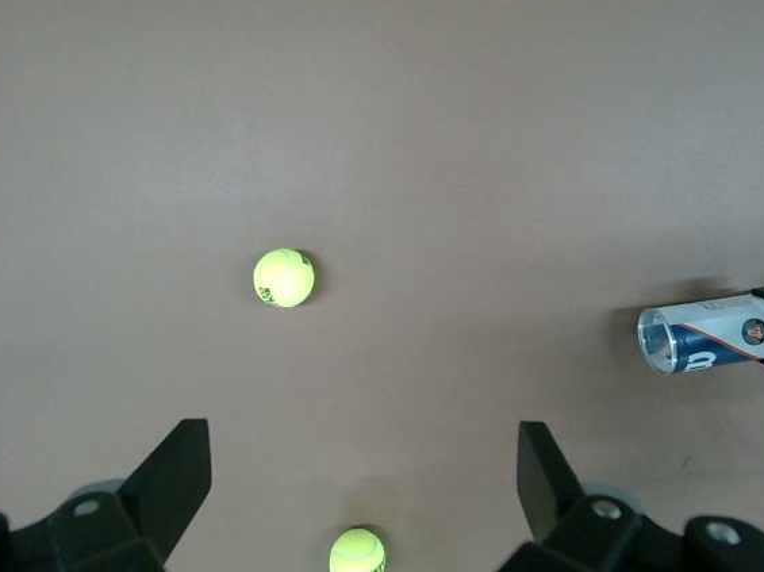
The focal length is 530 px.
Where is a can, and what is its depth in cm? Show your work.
Location: (709, 334)
Edge pixels: (711, 299), (721, 363)
Size in the image = √((721 - 711)² + (363 - 299)²) = 65 px
Physical size ≈ 6.8 cm
Depth = focal length × physical size / size in the image = 530 × 6.8 / 65 = 55.4 cm
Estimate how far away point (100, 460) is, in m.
0.66
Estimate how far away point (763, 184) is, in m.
0.62
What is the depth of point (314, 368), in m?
0.65
